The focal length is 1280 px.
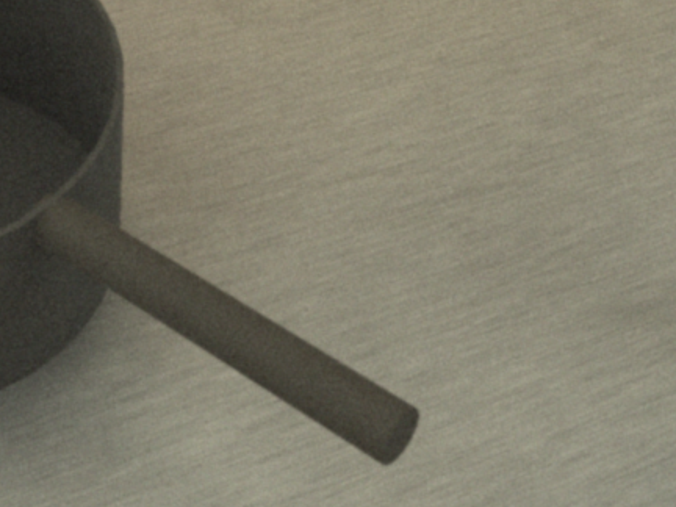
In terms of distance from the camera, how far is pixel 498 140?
69.8 cm

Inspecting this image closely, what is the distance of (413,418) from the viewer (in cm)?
43.6

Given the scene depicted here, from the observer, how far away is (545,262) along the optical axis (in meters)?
0.653

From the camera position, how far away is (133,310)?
23.89 inches

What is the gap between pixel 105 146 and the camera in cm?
51.8

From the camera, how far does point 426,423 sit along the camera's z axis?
1.942 ft

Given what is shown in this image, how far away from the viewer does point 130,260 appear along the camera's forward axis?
1.559ft
